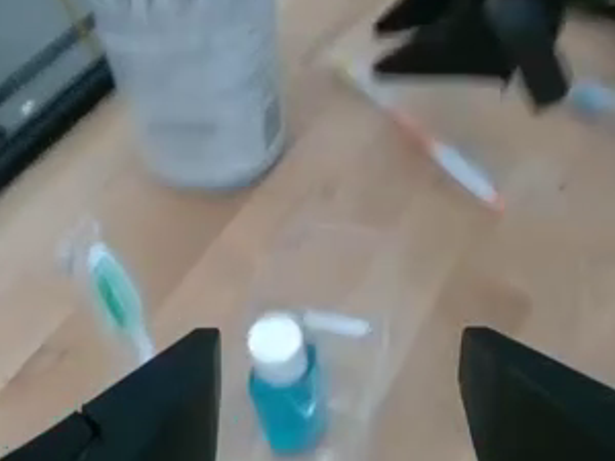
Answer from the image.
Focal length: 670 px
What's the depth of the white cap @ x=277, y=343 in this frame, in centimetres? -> 27.0
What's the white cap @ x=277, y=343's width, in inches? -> 0.8
